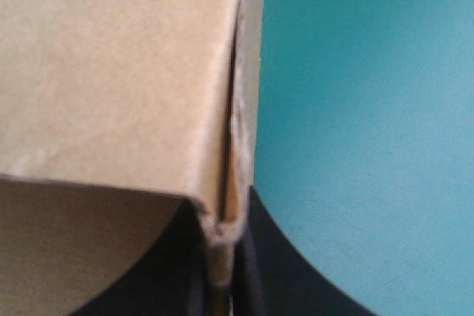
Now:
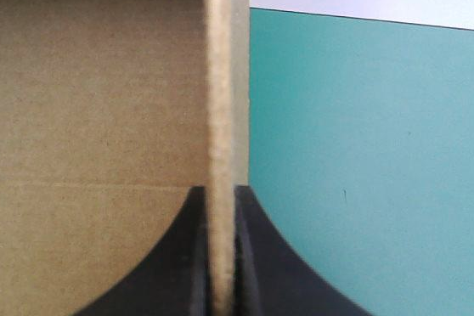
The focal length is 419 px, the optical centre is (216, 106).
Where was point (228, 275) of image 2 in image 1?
moved
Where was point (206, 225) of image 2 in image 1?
on the gripper
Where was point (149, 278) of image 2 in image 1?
on the gripper
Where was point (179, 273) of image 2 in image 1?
on the gripper
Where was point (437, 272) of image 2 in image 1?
out of view
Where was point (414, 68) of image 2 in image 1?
out of view
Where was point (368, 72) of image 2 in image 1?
out of view
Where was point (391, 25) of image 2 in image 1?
out of view
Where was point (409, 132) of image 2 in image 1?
out of view
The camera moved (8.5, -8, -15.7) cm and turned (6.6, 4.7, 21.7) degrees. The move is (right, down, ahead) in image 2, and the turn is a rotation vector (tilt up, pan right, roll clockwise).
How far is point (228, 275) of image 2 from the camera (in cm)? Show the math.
In image 1: it moved, so can't triangulate
Depth by eye ~ 9.1 cm
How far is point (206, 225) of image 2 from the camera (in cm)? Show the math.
In image 1: it moves with the camera, so can't triangulate
Depth by eye ~ 9.4 cm
